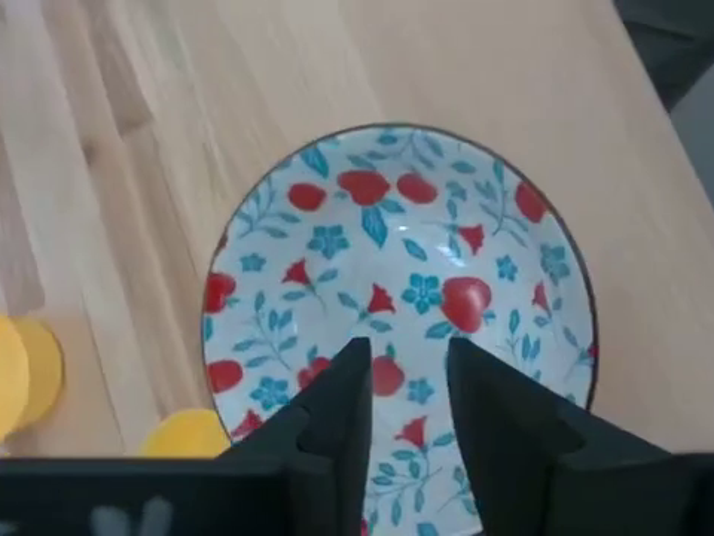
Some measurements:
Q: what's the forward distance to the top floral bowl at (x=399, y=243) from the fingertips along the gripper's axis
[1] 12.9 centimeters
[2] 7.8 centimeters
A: [2] 7.8 centimeters
